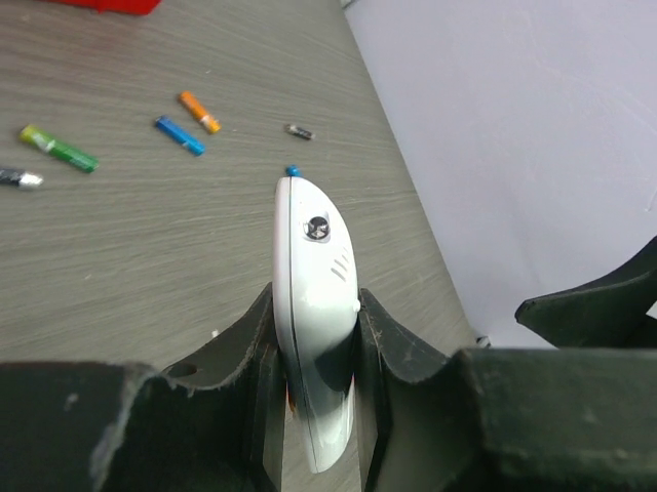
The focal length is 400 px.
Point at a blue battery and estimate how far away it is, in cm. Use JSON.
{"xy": [180, 135], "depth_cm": 32.9}
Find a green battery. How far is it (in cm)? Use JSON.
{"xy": [60, 148], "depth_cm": 24.8}
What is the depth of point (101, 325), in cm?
24.0
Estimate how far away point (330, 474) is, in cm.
33.8
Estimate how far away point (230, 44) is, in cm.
44.1
